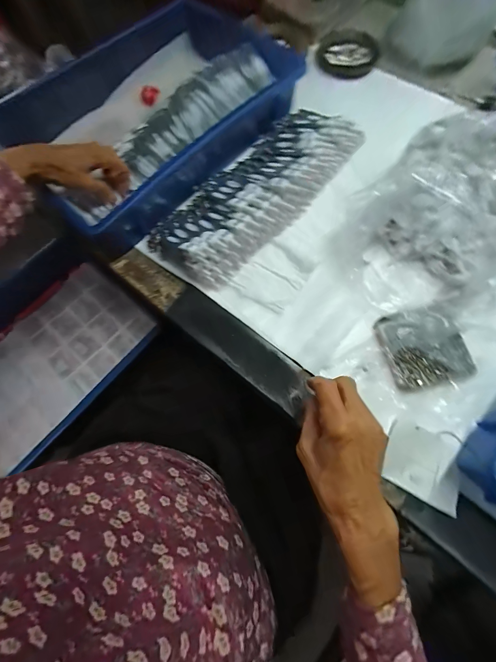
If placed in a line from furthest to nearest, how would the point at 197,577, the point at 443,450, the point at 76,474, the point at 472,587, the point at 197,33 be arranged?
the point at 472,587
the point at 197,33
the point at 443,450
the point at 76,474
the point at 197,577

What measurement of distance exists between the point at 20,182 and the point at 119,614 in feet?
1.344

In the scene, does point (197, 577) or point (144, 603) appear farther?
point (197, 577)

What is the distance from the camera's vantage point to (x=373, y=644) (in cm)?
18.6

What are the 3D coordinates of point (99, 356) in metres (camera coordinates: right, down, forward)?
(-0.291, 0.050, 0.528)

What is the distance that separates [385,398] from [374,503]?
0.490 feet

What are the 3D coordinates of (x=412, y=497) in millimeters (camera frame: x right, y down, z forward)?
(180, 183, 294)

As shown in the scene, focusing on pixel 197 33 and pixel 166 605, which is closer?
pixel 166 605

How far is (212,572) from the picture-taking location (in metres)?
0.229

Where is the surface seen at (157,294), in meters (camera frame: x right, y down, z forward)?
(-0.127, -0.051, 0.378)

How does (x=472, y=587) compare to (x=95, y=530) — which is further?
(x=472, y=587)

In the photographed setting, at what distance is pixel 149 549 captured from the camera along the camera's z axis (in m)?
0.237

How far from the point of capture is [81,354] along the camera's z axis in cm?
53.4

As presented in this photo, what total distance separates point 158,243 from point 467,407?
44.6 cm

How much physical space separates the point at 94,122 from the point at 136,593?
67.9cm

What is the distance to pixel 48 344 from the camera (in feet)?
1.850

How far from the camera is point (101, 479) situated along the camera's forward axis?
0.913 ft

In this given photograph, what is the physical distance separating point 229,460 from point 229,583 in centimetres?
13.8

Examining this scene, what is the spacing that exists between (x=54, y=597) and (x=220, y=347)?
0.789 ft

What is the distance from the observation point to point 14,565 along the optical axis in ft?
0.552

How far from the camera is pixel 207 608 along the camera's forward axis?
0.217m

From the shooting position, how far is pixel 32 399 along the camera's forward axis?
0.507 m

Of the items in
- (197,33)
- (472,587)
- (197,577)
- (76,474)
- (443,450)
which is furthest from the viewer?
(472,587)
